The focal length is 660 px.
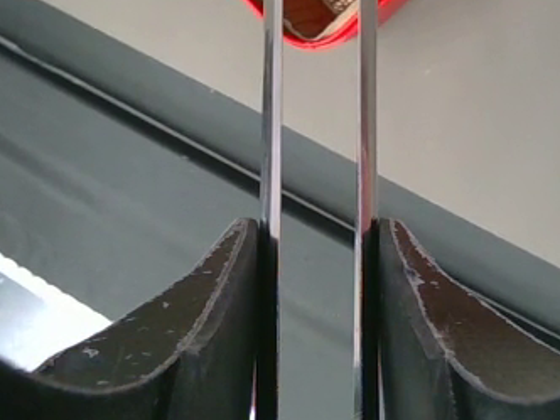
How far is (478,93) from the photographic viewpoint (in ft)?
0.930

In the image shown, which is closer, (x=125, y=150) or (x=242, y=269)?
(x=242, y=269)

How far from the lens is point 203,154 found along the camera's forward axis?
355mm

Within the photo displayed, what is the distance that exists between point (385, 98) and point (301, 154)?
0.055 m

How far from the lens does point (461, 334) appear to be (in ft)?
0.277

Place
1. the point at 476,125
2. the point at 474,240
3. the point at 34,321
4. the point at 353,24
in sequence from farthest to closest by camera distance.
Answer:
the point at 34,321
the point at 474,240
the point at 476,125
the point at 353,24

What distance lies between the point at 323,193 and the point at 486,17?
0.388 ft

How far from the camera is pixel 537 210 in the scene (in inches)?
11.48

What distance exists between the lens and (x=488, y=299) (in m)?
0.324

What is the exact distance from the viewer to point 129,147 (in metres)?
0.361

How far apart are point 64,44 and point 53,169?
0.233 feet

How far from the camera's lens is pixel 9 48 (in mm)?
380

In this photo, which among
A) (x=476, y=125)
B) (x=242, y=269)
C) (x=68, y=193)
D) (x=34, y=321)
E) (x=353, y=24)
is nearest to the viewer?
(x=242, y=269)

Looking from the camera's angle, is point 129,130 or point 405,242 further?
point 129,130

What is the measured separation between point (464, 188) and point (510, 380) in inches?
9.66

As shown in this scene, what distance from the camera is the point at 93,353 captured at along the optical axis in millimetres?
79

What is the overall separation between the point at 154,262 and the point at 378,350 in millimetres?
266

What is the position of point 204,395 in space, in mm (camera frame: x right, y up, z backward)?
(-8, -20, -75)

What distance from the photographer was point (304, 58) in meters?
0.309

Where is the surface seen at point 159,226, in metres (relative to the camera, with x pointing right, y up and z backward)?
(-0.065, -0.009, -0.370)

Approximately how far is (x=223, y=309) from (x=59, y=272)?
1.105 feet

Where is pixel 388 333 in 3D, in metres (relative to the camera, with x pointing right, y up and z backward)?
(0.019, -0.022, -0.119)

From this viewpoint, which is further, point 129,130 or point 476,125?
point 129,130
